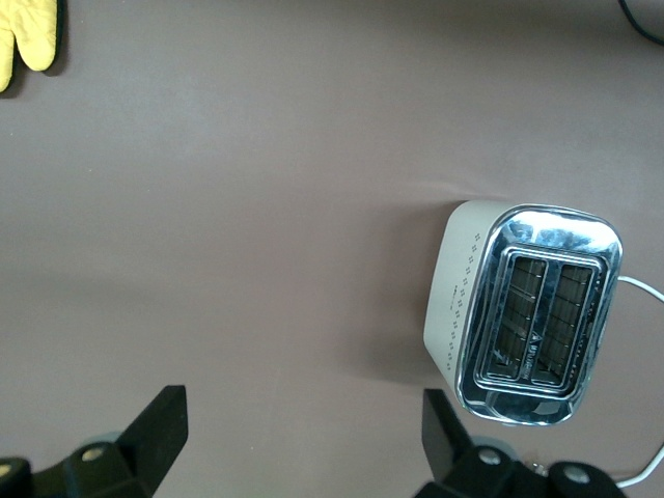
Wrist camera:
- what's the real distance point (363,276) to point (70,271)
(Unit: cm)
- 44.2 cm
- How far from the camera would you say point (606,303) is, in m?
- 0.429 m
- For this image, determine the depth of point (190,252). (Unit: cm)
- 59.8 cm
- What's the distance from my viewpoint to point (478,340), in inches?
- 17.2 in
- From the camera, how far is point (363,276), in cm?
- 60.9 cm
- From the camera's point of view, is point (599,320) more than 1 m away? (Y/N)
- N
